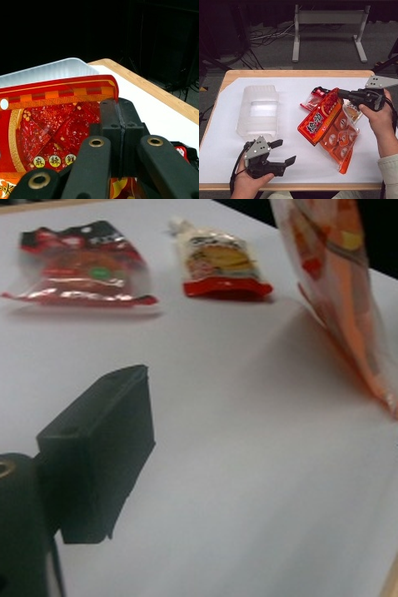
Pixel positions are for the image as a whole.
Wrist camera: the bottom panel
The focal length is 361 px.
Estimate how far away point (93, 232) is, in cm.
37.6
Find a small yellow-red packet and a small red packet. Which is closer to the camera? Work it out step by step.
Small yellow-red packet: at (222, 261), depth ≈ 38.3 cm
Small red packet: at (80, 274), depth ≈ 30.3 cm
Compare the depths: 30.3 < 38.3
Answer: small red packet
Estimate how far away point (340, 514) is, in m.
0.21
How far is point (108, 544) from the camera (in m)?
0.17
